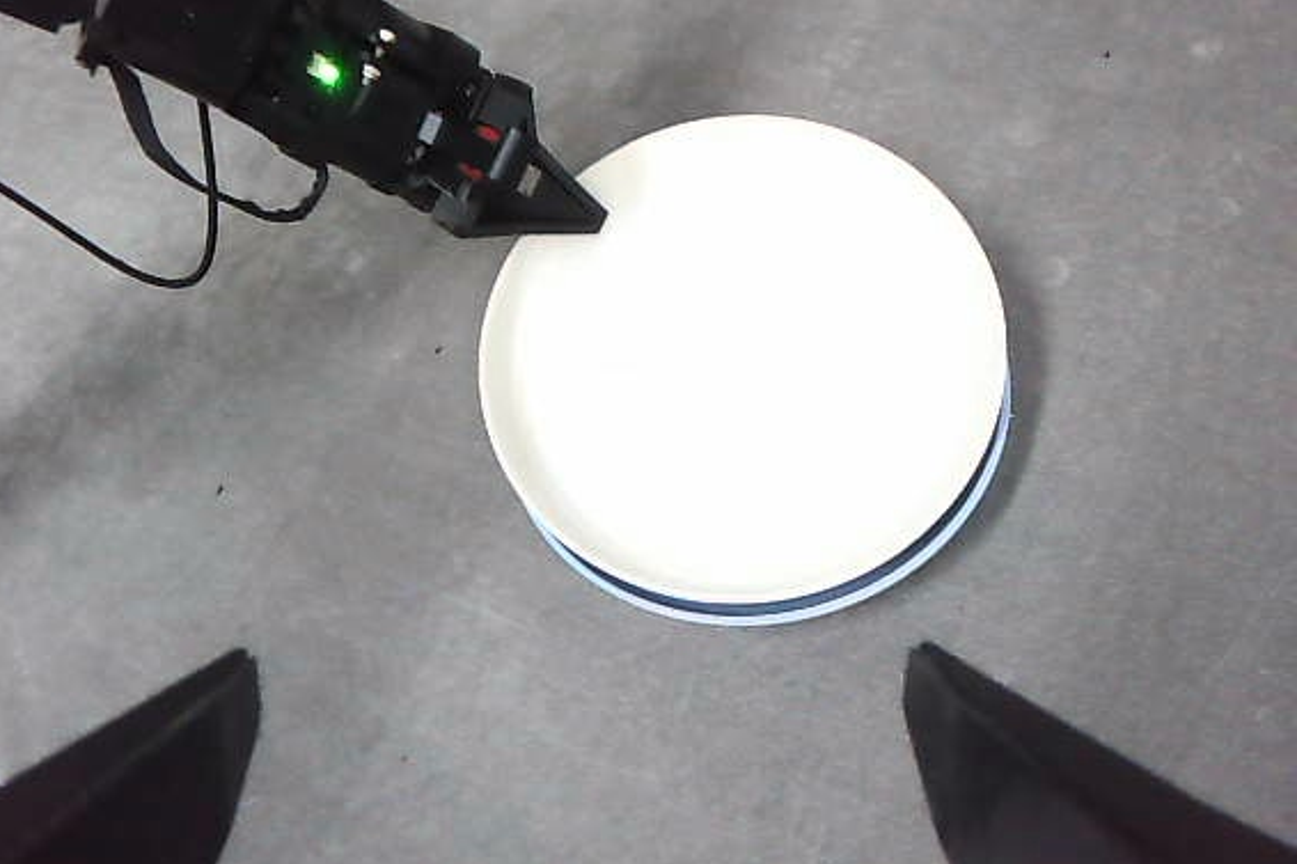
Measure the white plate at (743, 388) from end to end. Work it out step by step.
True span ~ 20.8 cm
Edge pixels: (480, 362), (1004, 362)
Span in pixels = 1004 - 480 = 524 px
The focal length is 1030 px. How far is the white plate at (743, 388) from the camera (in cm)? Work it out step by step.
Distance = focal length * true span / span in pixels = 1030 * 20.8 / 524 = 40.9 cm
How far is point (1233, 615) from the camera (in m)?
0.351
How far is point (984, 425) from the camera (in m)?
0.378
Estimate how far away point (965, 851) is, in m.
0.107
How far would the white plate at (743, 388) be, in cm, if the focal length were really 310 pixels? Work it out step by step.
Distance = focal length * true span / span in pixels = 310 * 20.8 / 524 = 12.3 cm
